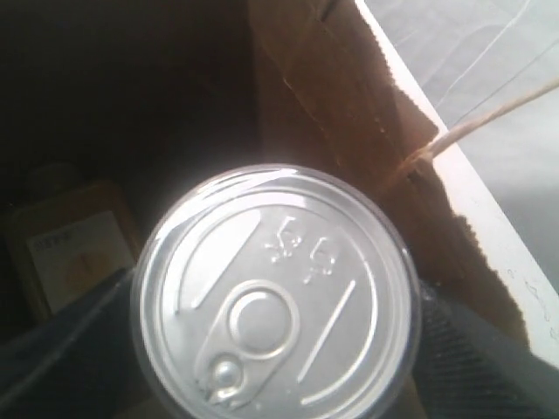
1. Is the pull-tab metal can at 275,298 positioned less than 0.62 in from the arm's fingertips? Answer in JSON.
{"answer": false}
